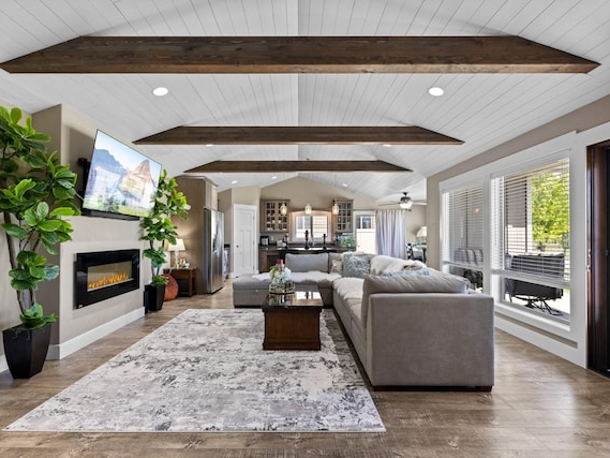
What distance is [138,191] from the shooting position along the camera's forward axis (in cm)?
461

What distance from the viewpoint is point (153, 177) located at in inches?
197

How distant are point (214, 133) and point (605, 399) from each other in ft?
16.0

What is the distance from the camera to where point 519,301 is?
457cm

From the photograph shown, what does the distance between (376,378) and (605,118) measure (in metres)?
2.83

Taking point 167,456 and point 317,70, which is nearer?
point 167,456

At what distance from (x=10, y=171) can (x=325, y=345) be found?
10.5 ft

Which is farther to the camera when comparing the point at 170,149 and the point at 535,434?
the point at 170,149

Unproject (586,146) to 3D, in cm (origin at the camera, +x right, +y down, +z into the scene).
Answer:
(248, -73, 313)

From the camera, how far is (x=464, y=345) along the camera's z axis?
103 inches

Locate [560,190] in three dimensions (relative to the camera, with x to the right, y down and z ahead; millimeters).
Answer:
(2564, -389, 3573)

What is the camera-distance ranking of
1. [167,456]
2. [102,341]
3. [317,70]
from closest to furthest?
[167,456]
[317,70]
[102,341]

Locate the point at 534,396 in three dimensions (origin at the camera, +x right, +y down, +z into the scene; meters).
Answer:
(1.66, 1.21, 2.57)

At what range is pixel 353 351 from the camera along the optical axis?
3496mm

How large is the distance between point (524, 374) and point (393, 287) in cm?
141

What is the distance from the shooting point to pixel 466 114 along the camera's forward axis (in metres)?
3.98

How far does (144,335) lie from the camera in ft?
13.5

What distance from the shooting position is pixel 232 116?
187 inches

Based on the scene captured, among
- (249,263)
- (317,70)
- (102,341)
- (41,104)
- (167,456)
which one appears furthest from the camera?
(249,263)

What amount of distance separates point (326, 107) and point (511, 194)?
262 centimetres

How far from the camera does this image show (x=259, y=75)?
3.92m

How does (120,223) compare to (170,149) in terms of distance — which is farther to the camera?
(170,149)

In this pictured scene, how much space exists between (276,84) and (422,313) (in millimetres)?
3049
